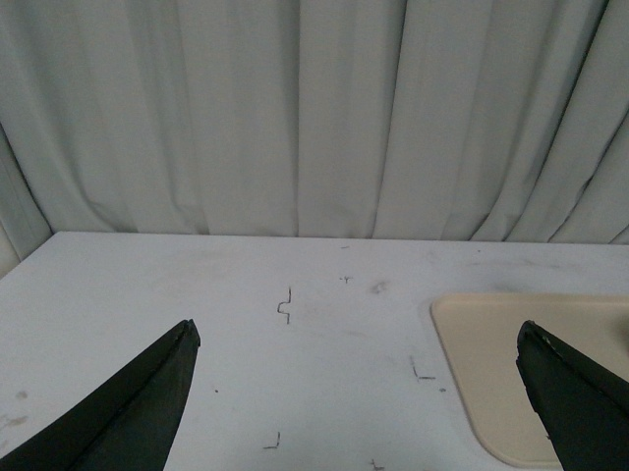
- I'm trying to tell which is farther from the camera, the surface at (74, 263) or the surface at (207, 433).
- the surface at (74, 263)
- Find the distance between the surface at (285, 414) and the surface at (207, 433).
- roughly 7.0 cm
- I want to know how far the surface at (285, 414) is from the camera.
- roughly 36.0 cm
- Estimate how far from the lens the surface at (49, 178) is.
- roughly 56.2 cm
